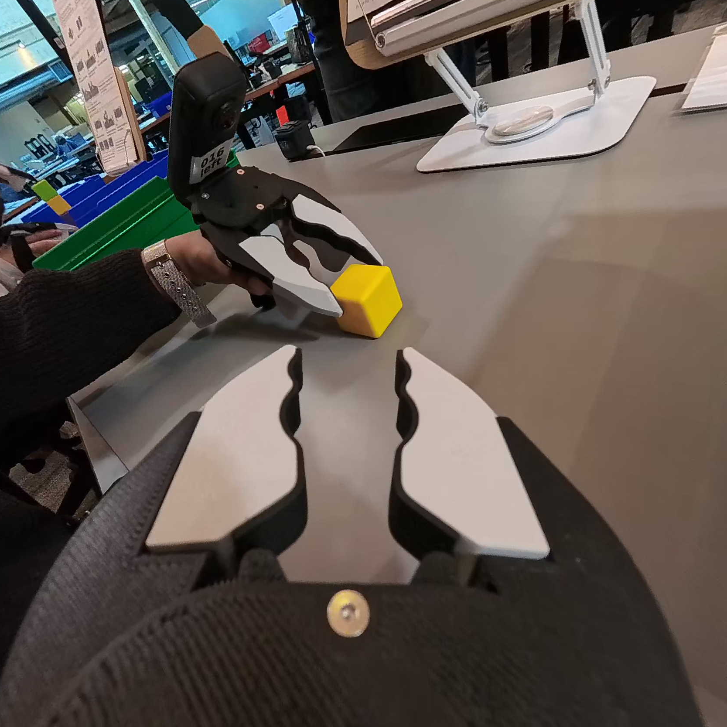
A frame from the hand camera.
1. Judging by depth only, is point (240, 86) nearer to the viewer than point (697, 424)?
Nope.
2. depth from camera for point (646, 521)
[centimeters] Reply in plain English.
I'd estimate 15.3 cm.
3. Q: distance between point (240, 86) and point (273, 442)? [centimeters] Reply in plain English.
I get 24.5 cm.
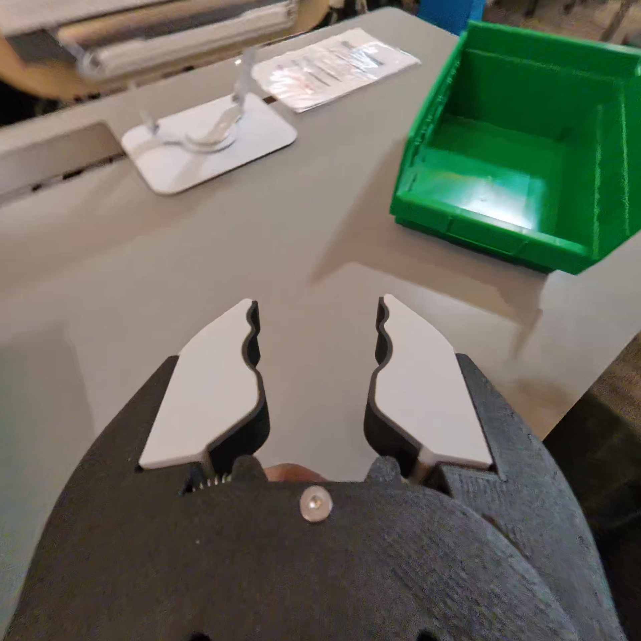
4. Judging by depth only, is point (613, 292) nearer to the viewer than point (531, 413)?
Nope.
5. depth from camera for point (623, 275)
[centimeters] Reply in plain English.
I'd estimate 30.7 cm.
6. Q: distance between point (585, 281) and point (531, 413)? [centimeters] Reply in plain English.
I get 17.9 cm.
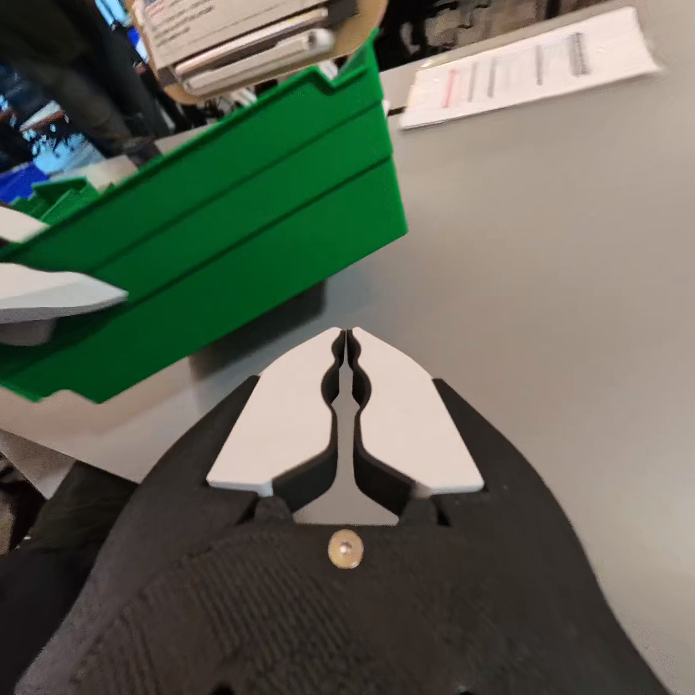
7. Judging by depth only, is point (403, 122) nearer to the viewer than point (4, 515)?
Yep.
8. depth from camera for point (126, 510)
[centimeters] Reply in plain English.
I'd estimate 5.9 cm.
9. Q: distance between point (126, 510) and point (74, 473)? [centimeters] Reply in plain English.
I get 46.5 cm.
